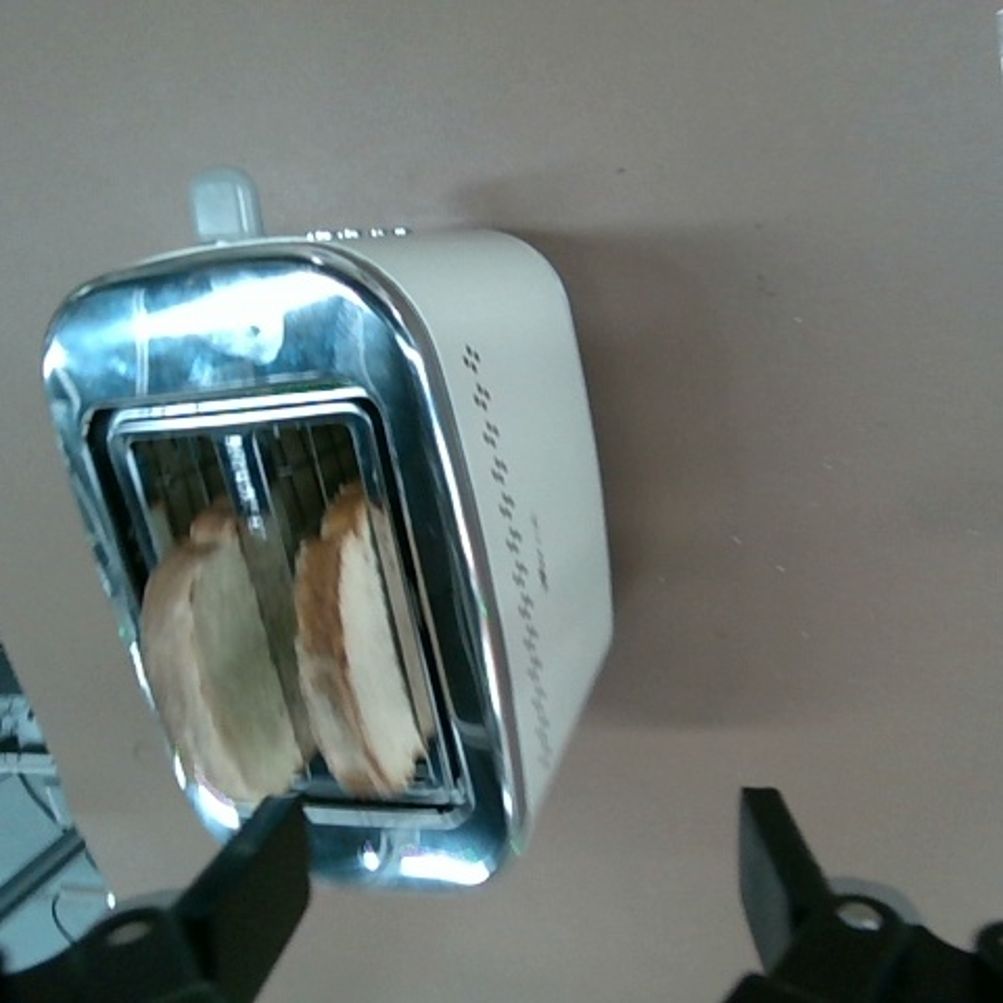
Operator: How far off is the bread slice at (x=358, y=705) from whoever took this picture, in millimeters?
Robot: about 257 millimeters
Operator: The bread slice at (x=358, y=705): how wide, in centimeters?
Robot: about 3 centimeters
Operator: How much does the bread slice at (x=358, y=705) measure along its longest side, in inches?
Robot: about 4 inches
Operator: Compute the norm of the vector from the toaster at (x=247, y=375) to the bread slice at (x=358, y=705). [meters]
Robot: about 0.11 meters
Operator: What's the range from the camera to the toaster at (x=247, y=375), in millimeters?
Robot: about 254 millimeters
